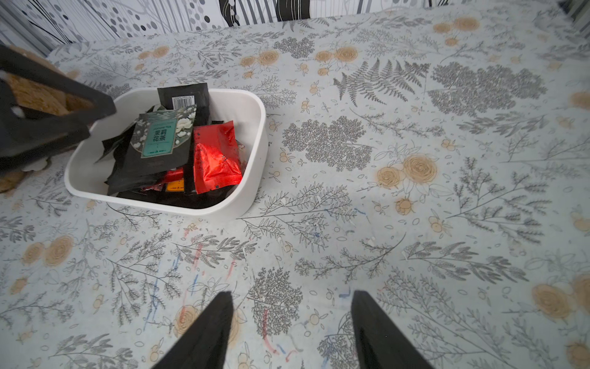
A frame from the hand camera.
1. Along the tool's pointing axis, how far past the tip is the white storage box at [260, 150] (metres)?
0.170 metres
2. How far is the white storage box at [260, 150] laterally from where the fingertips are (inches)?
left: 1.6 inches
